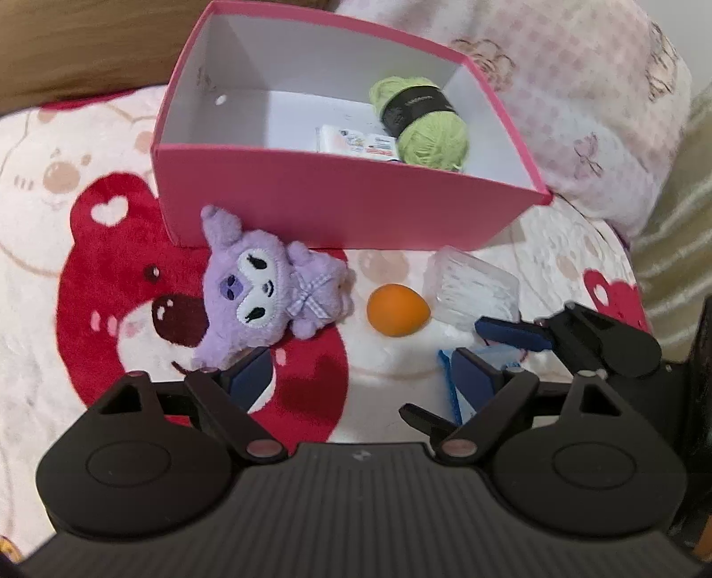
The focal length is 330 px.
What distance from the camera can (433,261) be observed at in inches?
11.36

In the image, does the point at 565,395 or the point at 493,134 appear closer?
the point at 565,395

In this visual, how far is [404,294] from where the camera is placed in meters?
0.246

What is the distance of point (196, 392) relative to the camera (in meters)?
0.079

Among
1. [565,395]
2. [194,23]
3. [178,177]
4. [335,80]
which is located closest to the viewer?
[565,395]

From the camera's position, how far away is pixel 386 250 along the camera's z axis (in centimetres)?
29.2

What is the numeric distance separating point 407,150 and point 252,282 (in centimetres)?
20.6

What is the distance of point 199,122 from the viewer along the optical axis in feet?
0.893

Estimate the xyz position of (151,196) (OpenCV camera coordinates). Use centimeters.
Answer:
(-17.2, -6.5, 23.2)

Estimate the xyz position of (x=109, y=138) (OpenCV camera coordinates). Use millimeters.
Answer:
(-241, -132, 233)

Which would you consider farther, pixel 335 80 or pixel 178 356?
pixel 335 80

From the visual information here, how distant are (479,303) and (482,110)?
20.0 centimetres

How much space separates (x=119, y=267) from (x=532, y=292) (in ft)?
1.288

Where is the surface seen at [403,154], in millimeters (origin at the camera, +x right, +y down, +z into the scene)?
(44, -122, 319)

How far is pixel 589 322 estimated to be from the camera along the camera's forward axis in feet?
0.568

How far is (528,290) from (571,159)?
226 millimetres

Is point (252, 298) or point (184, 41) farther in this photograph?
point (184, 41)

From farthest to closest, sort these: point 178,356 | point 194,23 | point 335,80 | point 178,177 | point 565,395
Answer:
point 335,80
point 194,23
point 178,356
point 178,177
point 565,395

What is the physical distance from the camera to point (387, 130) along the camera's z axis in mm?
333

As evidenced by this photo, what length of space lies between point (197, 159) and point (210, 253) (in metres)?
0.098

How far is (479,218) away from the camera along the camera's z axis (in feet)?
0.851

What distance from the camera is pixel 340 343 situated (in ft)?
0.797

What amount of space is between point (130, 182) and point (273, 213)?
14.9 cm
